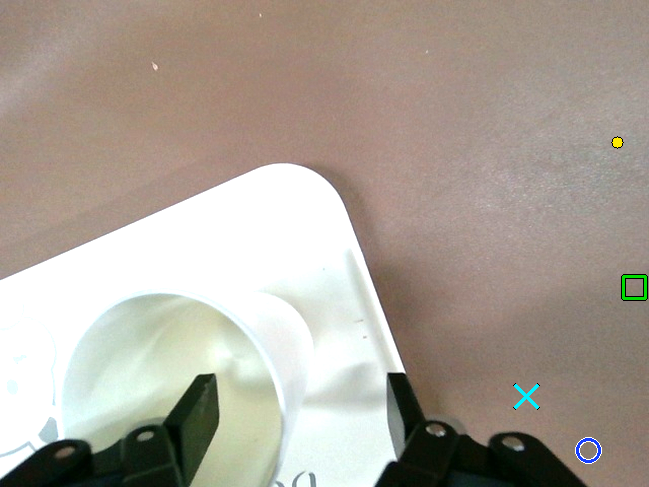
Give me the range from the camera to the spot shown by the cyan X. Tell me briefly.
Around 178 millimetres.
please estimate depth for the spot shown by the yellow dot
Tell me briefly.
Around 172 millimetres.
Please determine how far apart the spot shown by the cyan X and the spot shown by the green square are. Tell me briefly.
My estimate is 67 millimetres.
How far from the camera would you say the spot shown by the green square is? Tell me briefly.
The depth is 171 millimetres.
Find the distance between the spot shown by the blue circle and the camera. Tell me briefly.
The spot shown by the blue circle sits about 173 millimetres away.
